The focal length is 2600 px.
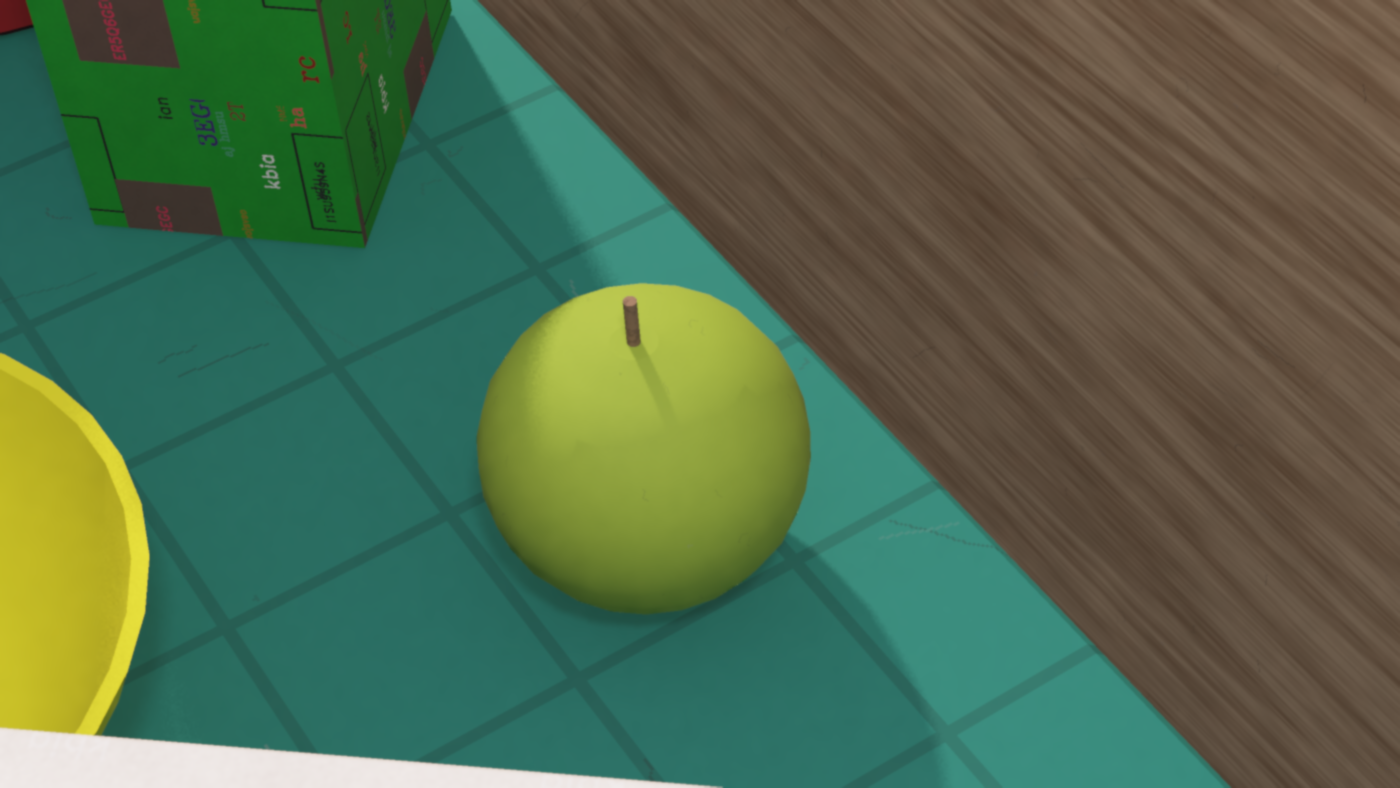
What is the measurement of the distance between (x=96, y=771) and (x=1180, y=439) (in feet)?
2.283

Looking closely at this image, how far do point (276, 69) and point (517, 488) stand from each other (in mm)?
115

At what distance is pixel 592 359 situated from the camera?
449mm

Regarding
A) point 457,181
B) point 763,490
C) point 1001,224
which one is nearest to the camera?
point 763,490

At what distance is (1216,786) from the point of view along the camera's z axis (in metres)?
0.449

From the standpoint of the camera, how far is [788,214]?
112.0 cm

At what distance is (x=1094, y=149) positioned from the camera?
87.6 cm

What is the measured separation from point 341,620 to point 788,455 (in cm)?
9.2

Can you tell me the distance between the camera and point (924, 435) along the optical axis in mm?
1099

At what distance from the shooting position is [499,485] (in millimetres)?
456

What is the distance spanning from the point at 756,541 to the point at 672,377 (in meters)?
0.034

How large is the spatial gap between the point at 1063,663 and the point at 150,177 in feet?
0.713

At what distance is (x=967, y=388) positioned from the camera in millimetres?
1042

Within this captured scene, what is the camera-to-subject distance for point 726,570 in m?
0.455

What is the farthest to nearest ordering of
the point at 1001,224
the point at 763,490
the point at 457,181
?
the point at 1001,224 > the point at 457,181 > the point at 763,490

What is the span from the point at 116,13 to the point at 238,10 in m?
0.026

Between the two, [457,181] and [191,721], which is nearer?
[191,721]

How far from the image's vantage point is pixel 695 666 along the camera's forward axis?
47.2 cm

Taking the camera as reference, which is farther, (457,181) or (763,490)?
(457,181)

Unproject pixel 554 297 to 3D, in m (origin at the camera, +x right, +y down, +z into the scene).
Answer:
(-0.030, -0.020, 0.537)

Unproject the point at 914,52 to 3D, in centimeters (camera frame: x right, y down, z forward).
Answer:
(7.9, -12.6, 95.6)

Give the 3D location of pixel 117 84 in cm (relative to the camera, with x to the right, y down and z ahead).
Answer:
(-11.8, -6.3, 52.5)
